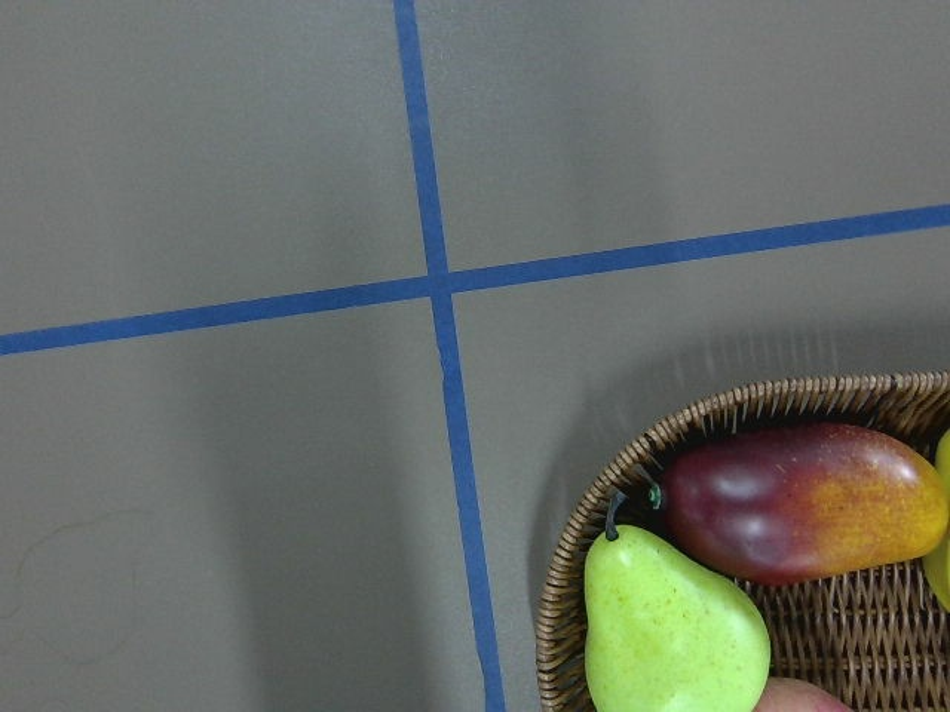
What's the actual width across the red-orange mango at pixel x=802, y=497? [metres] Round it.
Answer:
Roughly 0.06 metres.
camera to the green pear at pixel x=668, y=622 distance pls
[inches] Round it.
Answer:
The green pear at pixel x=668, y=622 sits about 10 inches away.
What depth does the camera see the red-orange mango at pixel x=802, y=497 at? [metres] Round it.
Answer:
It's 0.27 metres away.
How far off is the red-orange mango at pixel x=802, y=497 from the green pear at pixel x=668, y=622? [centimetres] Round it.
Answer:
approx 7 centimetres
